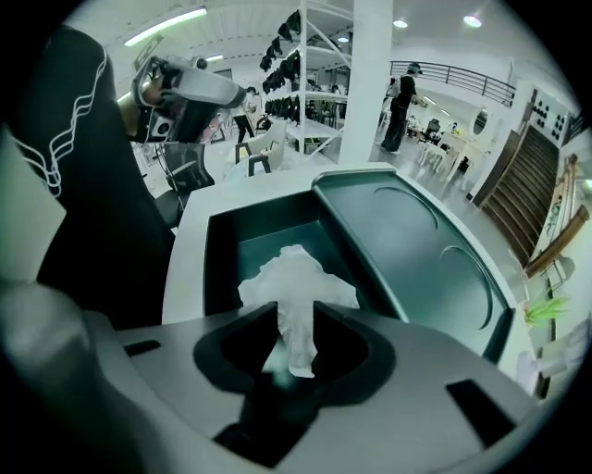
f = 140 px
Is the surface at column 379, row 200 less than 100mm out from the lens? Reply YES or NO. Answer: NO
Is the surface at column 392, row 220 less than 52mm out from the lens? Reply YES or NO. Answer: NO
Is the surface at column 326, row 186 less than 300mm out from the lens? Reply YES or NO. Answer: YES
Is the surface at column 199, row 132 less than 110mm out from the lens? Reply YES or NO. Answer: NO
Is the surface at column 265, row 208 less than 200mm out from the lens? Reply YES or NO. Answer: YES
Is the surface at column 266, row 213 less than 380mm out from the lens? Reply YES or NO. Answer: YES
